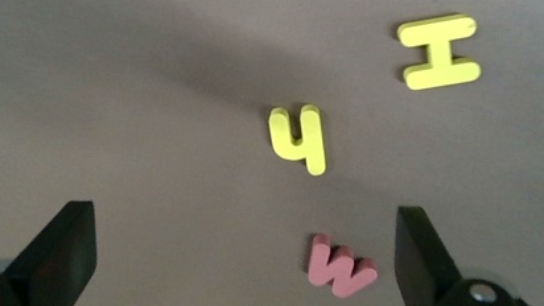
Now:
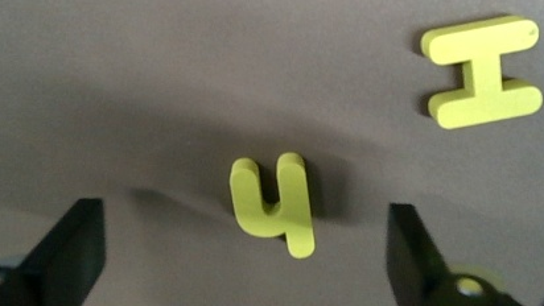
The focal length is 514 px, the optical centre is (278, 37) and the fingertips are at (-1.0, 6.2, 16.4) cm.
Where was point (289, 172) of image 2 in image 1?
[309, 117]
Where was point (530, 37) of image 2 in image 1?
[469, 29]
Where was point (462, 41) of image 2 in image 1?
[423, 31]
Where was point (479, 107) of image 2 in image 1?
[437, 75]
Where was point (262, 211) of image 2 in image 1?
[290, 143]
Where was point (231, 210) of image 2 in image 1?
[269, 141]
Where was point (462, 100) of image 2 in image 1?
[425, 71]
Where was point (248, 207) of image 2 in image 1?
[281, 140]
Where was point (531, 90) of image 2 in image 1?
[472, 64]
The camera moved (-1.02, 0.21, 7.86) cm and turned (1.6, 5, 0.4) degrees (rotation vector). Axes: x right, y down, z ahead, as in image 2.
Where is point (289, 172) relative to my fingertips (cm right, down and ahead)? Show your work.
Match in image 1: (309, 117)
Lens distortion: small
Corrected for the turn = (309, 117) rotated by (-1.6, -5, -0.4) degrees = (265, 132)
Parallax in y = 132 − 172 = -40 px
Pixels from centre = 132 − 37 = 95 px
Depth = (focal length × move down − pixels from centre × move ahead) / parallax = (514 × 0.21 − 95 × 7.86) / (-40) = (107.94 − 746.7) / (-40) = -638.76 / (-40) = 16.0 cm
Right of the camera = (x − centre x) × depth / focal length = (289 − 278) × 16.0 / 514 = 0.3 cm
Down from the camera = (y − centre y) × depth / focal length = (172 − 37) × 16.0 / 514 = 4.2 cm
Offset = (right, down, depth) − fingertips = (0.3, 4.2, 16.0) − (-1.0, 6.2, 16.4) = (1.3, -2.0, -0.4) cm
Between the fingers? no
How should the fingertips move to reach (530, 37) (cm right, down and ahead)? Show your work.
Match in image 1: (469, 29)
Lens distortion: small
Corrected for the turn = (469, 29) rotated by (-1.6, -5, -0.4) degrees = (419, 42)
Parallax in x = 419 − 530 = -111 px
Pixels from centre = 419 − 278 = 141 px
Depth = (focal length × move right − pixels from centre × move ahead) / parallax = (514 × (-1.02) − 141 × 7.86) / (-111) = (-524.28 − 1108.26) / (-111) = -1632.54 / (-111) = 14.7 cm
Right of the camera = (x − centre x) × depth / focal length = (530 − 278) × 14.7 / 514 = 7.2 cm
Down from the camera = (y − centre y) × depth / focal length = (37 − 37) × 14.7 / 514 = 0.0 cm
Offset = (right, down, depth) − fingertips = (7.2, 0.0, 14.7) − (-1.0, 6.2, 16.4) = (8.2, -6.2, -1.7) cm
Between the fingers? no
